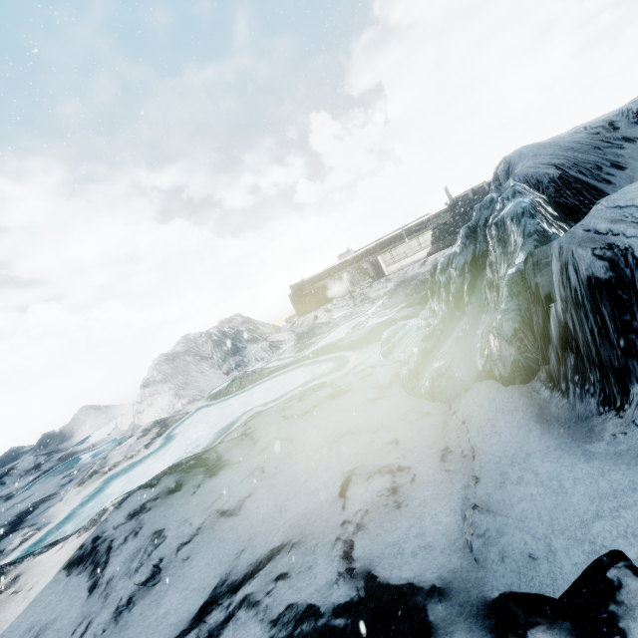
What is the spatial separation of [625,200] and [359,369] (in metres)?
10.8

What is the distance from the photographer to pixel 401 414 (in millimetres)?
8992

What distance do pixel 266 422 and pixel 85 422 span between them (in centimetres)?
5193

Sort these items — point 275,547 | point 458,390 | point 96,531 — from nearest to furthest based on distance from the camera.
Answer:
point 275,547 < point 458,390 < point 96,531

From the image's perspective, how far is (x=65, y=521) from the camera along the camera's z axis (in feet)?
50.1

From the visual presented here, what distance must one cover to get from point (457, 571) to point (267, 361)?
25.9 m

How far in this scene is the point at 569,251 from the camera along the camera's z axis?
444 centimetres

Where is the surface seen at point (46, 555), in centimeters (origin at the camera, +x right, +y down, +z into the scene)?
(-886, 769, 1037)

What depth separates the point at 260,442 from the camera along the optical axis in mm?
12055

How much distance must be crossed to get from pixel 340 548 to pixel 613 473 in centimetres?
402

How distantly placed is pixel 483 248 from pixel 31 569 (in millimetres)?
16808

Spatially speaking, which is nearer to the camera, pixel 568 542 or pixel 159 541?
pixel 568 542

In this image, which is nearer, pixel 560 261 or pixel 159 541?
pixel 560 261

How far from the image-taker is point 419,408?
8828mm

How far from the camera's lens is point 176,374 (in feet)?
103

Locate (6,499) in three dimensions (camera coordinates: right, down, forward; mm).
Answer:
(-26023, 15066, 26562)

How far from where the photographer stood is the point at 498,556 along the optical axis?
3984 millimetres

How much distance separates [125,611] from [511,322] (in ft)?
32.3

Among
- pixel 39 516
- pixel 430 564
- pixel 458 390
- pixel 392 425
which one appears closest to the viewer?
pixel 430 564

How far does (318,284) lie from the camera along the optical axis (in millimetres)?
45219

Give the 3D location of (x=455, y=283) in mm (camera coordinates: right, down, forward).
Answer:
(4016, -1044, 9414)

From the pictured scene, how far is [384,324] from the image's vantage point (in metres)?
18.2

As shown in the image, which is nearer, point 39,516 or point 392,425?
point 392,425
